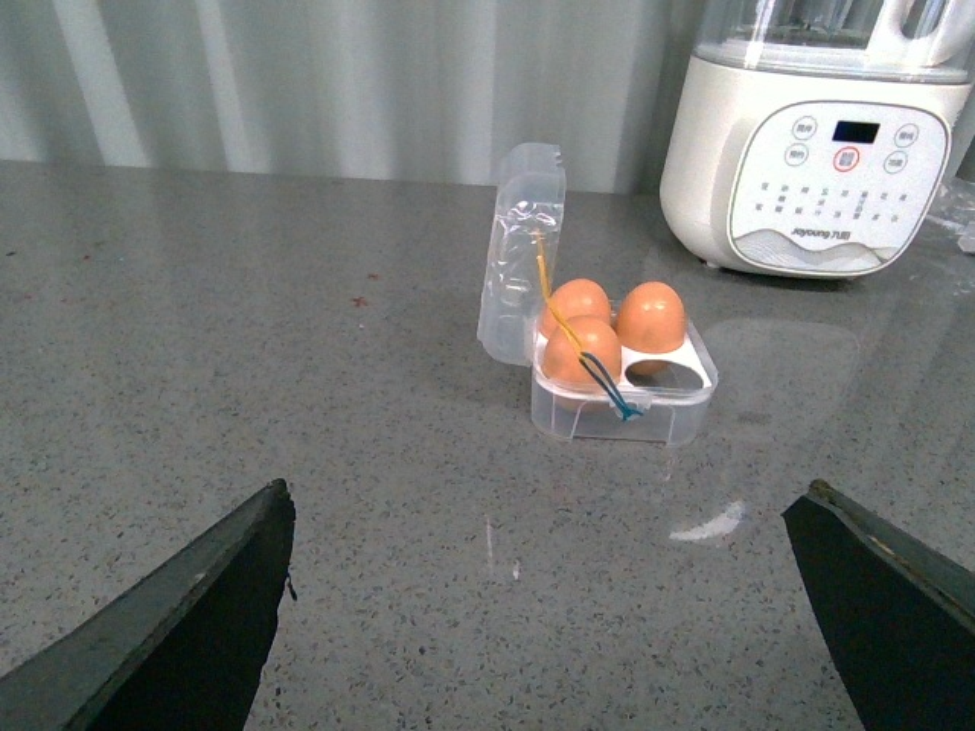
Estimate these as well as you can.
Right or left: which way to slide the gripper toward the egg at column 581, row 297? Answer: right
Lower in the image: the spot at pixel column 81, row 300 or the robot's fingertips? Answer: the robot's fingertips
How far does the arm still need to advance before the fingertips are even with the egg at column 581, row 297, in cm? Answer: 24.5cm
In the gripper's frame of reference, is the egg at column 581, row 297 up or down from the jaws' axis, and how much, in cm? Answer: down by 6.6cm
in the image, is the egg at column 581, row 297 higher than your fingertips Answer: yes
